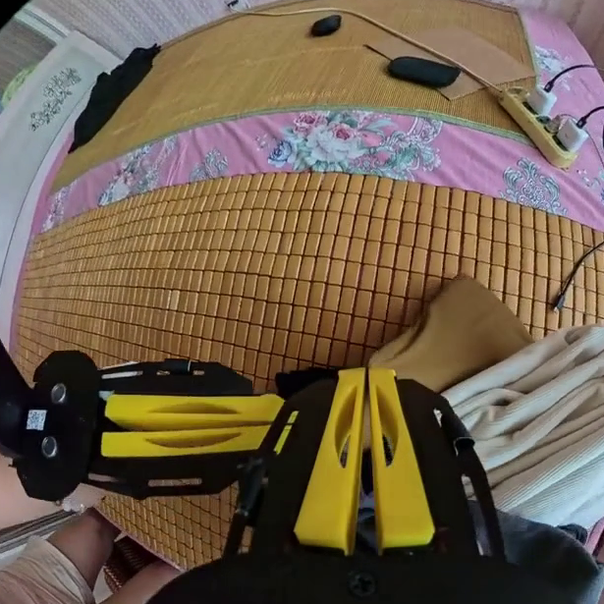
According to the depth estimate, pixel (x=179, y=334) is 0.508 m from the camera.
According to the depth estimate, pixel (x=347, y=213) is 0.437 m from the camera.
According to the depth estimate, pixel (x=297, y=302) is 0.434 m from the camera.
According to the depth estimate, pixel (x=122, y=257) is 0.628 m from the camera.
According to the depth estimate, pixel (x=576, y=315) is 0.280 m from the camera.
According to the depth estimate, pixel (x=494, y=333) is 0.292 m from the camera.
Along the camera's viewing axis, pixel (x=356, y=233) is 0.424 m out.
